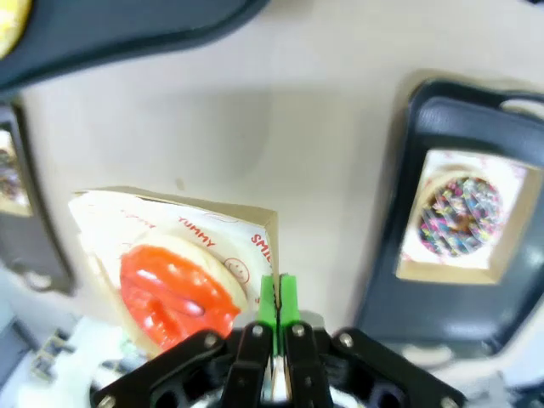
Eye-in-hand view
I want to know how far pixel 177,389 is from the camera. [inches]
3.3 inches
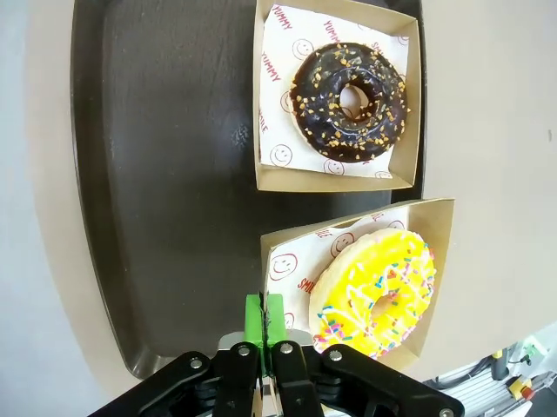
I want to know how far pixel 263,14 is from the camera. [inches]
8.2 inches
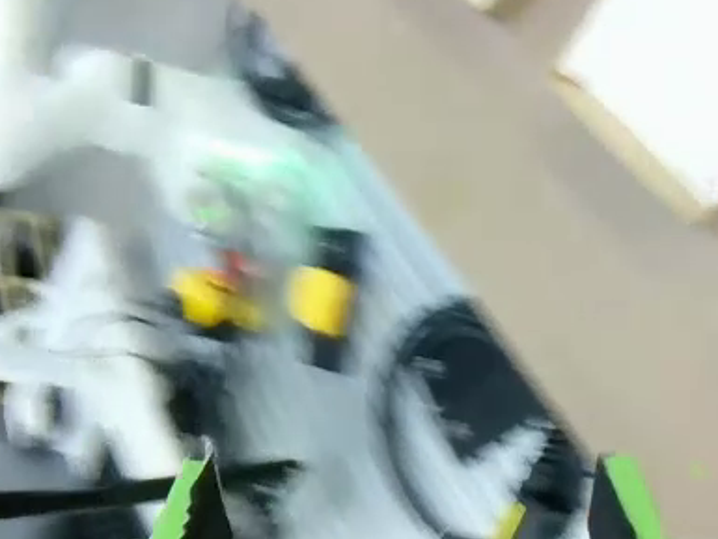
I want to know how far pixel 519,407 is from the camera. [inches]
21.3 inches
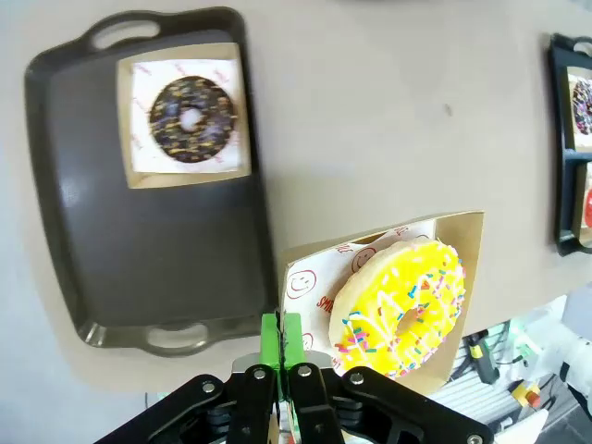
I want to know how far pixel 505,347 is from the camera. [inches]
27.2 inches
